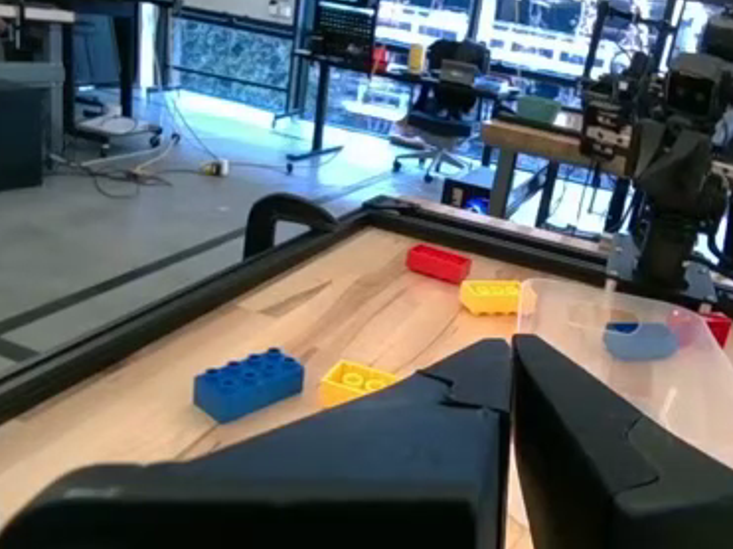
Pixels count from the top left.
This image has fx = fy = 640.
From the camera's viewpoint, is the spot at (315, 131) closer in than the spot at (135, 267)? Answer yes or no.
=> No.
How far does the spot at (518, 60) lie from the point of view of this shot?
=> About 399 cm.
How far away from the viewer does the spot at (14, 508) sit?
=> Roughly 34 cm from the viewpoint.
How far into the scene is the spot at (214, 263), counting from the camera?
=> About 279 cm from the camera.
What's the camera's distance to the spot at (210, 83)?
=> The spot at (210, 83) sits about 498 cm away.
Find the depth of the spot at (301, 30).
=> Estimated at 455 cm.
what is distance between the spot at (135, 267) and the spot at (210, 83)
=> I get 275 cm.
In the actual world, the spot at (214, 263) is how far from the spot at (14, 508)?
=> Just about 250 cm.
